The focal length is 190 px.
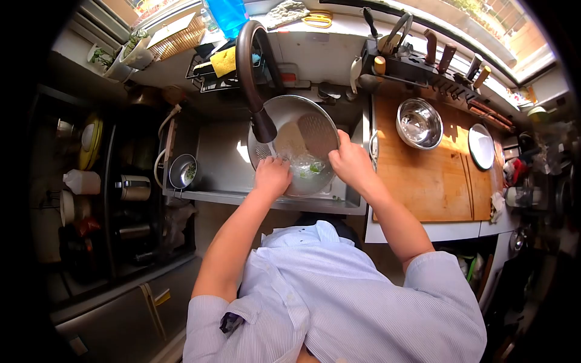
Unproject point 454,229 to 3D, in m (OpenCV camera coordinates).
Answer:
(0.614, 0.178, 0.543)

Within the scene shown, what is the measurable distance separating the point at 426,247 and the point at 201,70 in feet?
2.220

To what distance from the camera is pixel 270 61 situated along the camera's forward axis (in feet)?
1.345

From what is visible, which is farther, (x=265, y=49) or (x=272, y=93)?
(x=272, y=93)

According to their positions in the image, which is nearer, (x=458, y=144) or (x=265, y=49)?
(x=265, y=49)

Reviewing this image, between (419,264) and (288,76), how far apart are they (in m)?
0.628

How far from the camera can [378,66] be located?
1.154 feet

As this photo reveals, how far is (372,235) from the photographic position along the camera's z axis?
559 mm

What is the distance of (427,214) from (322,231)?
40.9 cm

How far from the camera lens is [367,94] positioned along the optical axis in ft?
1.866

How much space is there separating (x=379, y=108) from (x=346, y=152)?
0.325 m

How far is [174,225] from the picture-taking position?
114.2 cm

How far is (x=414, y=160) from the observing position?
53.6 cm

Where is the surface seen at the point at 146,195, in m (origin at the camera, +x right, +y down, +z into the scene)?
(-0.983, 0.061, 0.878)

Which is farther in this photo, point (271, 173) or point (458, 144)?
point (458, 144)

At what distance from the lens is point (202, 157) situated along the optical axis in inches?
32.52

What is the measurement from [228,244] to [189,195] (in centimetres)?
44.8

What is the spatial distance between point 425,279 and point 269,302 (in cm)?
24.9

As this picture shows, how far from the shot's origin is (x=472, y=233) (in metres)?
0.526

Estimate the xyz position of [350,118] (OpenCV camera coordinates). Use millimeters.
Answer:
(189, -259, 676)

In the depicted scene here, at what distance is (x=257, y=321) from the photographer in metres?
0.191
